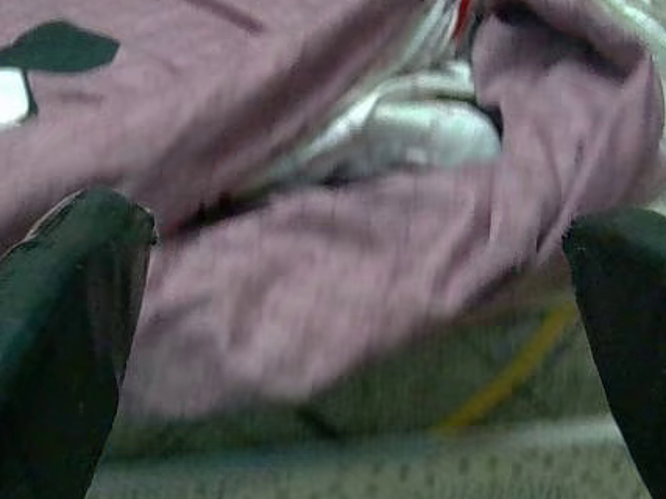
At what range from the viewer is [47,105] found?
1.284 feet

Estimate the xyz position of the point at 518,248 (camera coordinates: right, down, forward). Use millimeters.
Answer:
(66, 0, 230)

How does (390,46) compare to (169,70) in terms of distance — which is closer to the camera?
(390,46)

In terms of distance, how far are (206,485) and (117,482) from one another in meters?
0.043

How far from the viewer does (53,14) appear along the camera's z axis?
511 millimetres

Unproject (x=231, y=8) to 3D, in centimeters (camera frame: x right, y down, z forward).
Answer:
(-8.3, -19.7, 50.5)

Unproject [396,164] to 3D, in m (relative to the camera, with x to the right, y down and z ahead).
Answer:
(0.034, -0.045, 0.339)

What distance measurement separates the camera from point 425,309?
8.99 inches

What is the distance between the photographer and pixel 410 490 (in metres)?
0.345

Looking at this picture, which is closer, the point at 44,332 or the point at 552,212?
the point at 44,332

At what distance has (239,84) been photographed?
0.284 meters

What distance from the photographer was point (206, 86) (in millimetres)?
282

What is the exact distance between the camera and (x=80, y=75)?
41.7 centimetres

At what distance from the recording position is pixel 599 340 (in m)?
0.096

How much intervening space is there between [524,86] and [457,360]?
146mm

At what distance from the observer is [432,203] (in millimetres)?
257

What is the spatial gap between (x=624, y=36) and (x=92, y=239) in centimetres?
28.6

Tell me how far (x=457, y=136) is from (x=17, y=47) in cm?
34.1

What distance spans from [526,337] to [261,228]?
0.131 m

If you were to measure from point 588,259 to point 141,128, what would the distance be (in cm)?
21.7

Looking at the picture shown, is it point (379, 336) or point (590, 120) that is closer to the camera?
point (379, 336)

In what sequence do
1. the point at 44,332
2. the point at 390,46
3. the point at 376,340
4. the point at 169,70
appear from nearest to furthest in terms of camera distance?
the point at 44,332 < the point at 376,340 < the point at 390,46 < the point at 169,70

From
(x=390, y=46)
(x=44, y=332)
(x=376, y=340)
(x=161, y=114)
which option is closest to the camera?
(x=44, y=332)
